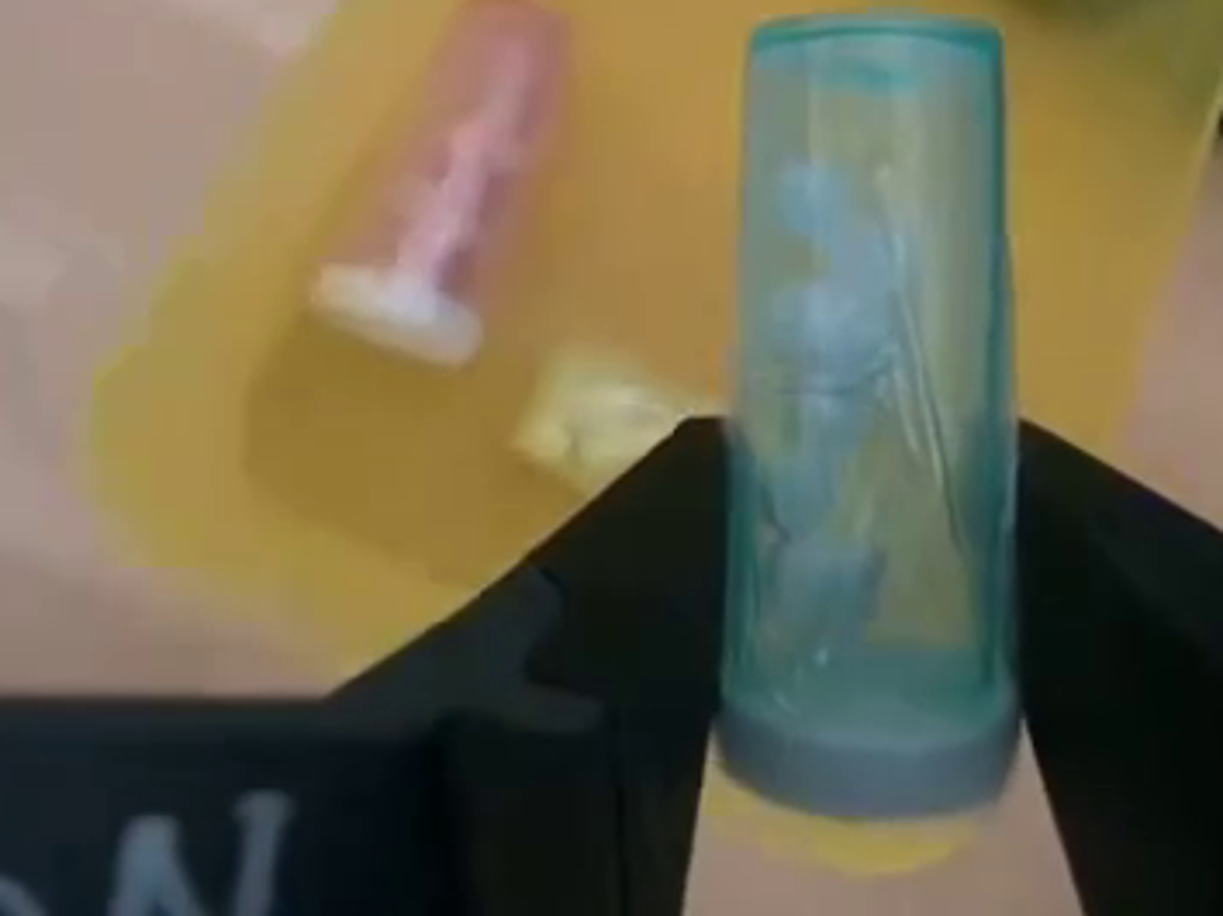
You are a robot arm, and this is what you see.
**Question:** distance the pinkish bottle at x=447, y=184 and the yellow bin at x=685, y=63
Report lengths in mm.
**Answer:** ~60 mm

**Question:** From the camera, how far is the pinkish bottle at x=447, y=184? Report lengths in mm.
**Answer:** Depth: 187 mm.

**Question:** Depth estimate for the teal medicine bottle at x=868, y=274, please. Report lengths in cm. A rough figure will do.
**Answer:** Roughly 9 cm.

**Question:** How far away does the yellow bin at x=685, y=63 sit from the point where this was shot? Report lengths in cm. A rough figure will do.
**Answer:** Close to 22 cm.

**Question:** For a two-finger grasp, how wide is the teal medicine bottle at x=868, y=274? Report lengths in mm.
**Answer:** I'd estimate 23 mm.

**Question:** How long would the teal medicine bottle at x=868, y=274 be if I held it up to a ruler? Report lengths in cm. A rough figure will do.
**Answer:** Around 6 cm long.

